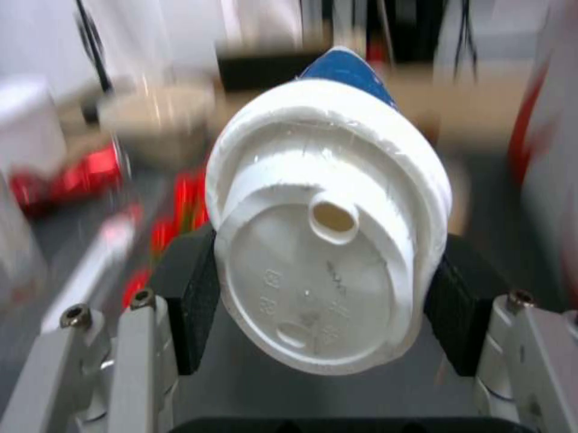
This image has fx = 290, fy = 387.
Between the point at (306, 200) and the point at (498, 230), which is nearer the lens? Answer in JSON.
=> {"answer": "point at (306, 200)"}
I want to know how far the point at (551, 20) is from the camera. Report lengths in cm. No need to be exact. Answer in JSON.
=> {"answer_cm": 26}
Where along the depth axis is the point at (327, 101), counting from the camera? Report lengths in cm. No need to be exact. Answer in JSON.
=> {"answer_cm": 9}
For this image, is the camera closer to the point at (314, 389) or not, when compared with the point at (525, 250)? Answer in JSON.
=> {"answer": true}
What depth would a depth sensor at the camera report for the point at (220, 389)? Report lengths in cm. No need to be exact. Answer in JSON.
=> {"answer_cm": 22}
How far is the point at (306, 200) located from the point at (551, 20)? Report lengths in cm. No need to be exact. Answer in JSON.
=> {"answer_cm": 31}
